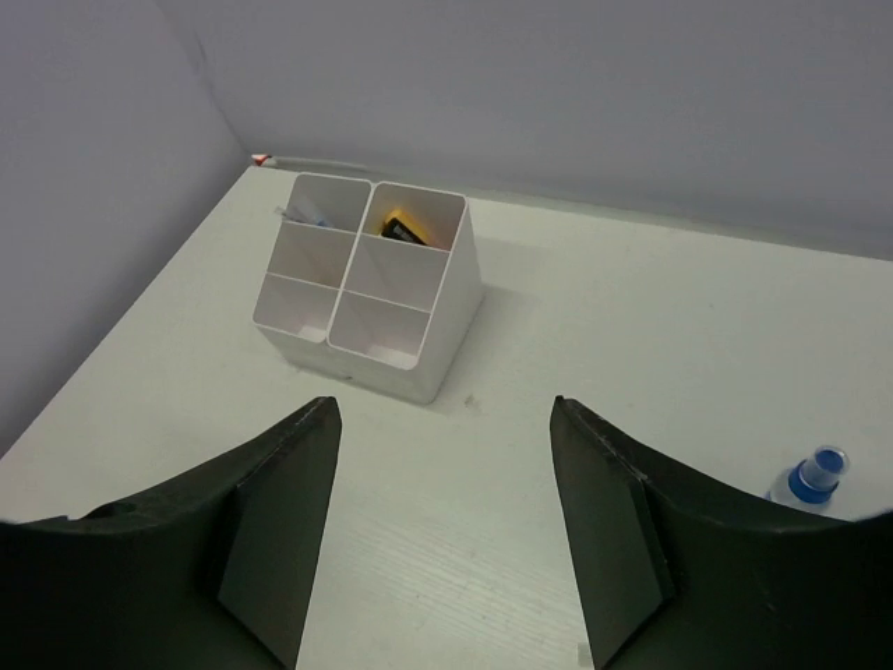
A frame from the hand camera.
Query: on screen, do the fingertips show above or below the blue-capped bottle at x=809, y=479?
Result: above
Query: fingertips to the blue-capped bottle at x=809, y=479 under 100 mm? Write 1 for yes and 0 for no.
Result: 0
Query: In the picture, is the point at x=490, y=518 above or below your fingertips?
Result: below
